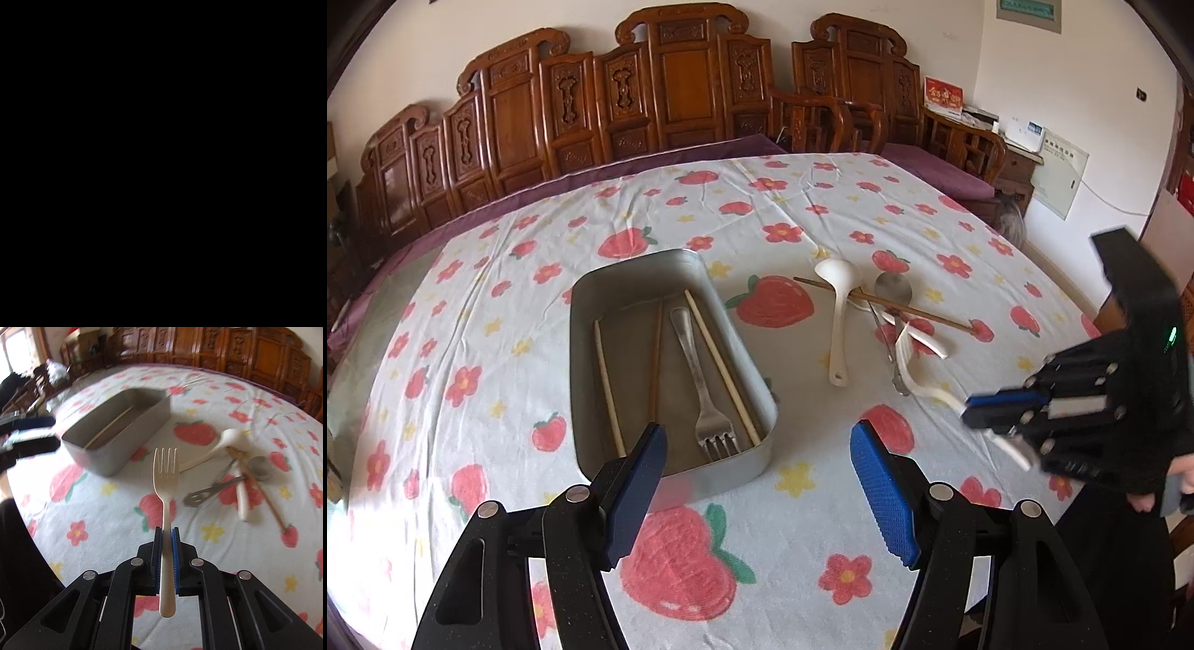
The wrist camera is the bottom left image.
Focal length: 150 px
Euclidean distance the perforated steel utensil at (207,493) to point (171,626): 6.6 in
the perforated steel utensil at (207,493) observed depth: 7.6 in
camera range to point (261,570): 5.2 in
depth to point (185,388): 15.5 in
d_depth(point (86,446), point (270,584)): 5.8 in
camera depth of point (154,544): 3.8 in
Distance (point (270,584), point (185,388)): 19.8 in
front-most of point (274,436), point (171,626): point (171,626)
